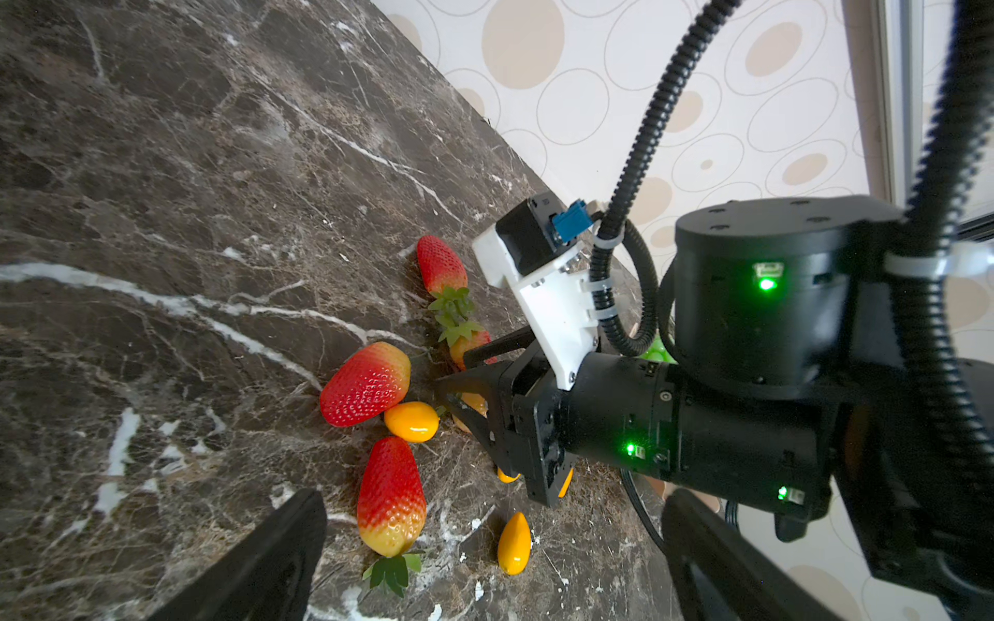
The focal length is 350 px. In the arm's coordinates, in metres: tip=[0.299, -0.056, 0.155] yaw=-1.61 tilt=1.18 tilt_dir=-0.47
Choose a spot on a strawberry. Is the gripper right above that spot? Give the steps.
Strawberry: pixel (367, 386)
Spot straight below the gripper: (287, 524)
Gap right in the picture ≈ 0.017 m
Gap up in the picture ≈ 0.068 m
Picture right, in the arm's axes = (cos(yaw), sin(yaw)) = (cos(-1.61), sin(-1.61)) = (-0.039, -0.999)
Picture up, in the arm's axes = (-sin(yaw), cos(yaw)) = (0.999, -0.039)
Move = gap right * picture right + gap up * picture up = 0.017 * (-0.039, -0.999) + 0.068 * (0.999, -0.039) = (0.067, -0.020) m
Goal = tip + move = (0.299, -0.056) + (0.067, -0.020) = (0.366, -0.076) m
Length of the move = sqrt(0.067^2 + (-0.020)^2) = 0.070 m
Lined up (within 0.02 m)? 0.070 >= 0.02, so no
